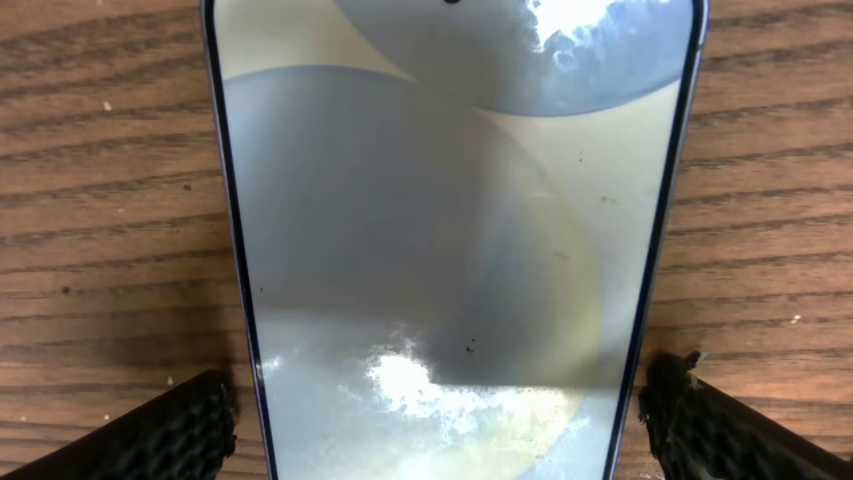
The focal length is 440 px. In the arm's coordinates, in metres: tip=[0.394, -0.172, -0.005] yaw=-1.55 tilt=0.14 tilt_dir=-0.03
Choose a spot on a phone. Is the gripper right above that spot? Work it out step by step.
Phone: at (451, 131)
Where the gripper would land: (423, 393)
Gap right in the image ≈ 0.004 m
Gap up in the image ≈ 0.057 m
Image right, in the arm's axes = (cos(yaw), sin(yaw)) = (cos(-1.55), sin(-1.55)) = (0.021, -1.000)
Image up, in the arm's axes = (-sin(yaw), cos(yaw)) = (1.000, 0.021)
Move = gap right · image right + gap up · image up = 0.004 · (0.021, -1.000) + 0.057 · (1.000, 0.021) = (0.057, -0.003) m
New position = tip + move = (0.394, -0.172) + (0.057, -0.003) = (0.451, -0.175) m
Length of the move = √(0.057² + (-0.003)²) = 0.057 m
Lined up (within 0.02 m)? 0.057 ≥ 0.02, so no
